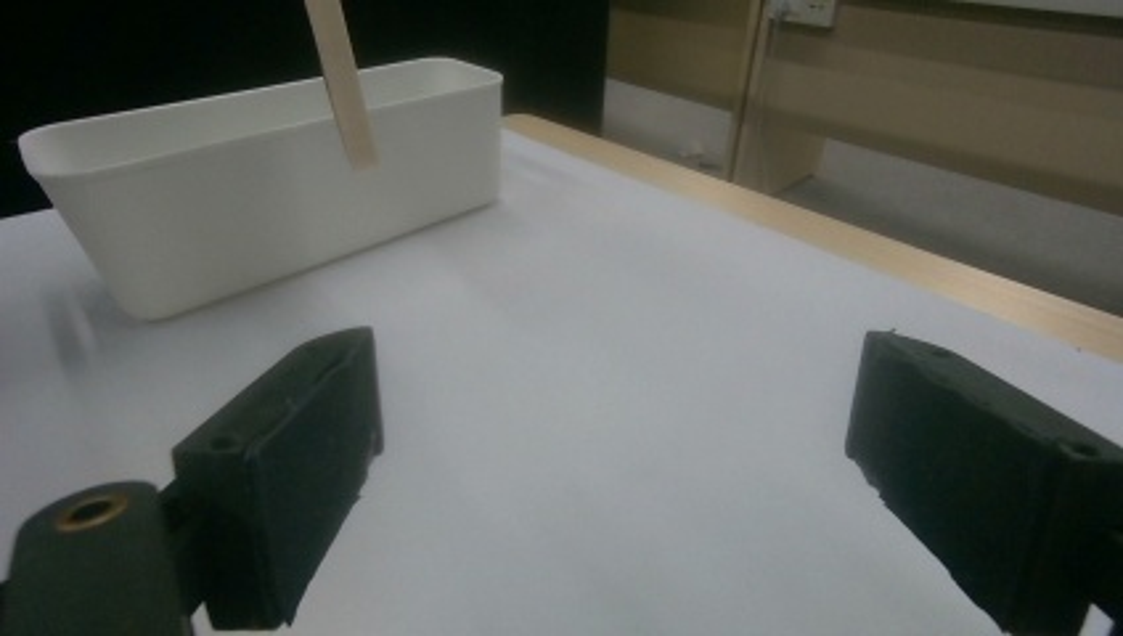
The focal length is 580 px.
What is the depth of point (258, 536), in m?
0.06
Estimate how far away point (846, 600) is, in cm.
20.4
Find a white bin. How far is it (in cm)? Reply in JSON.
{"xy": [207, 192], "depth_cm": 31.2}
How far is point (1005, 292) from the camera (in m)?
0.39
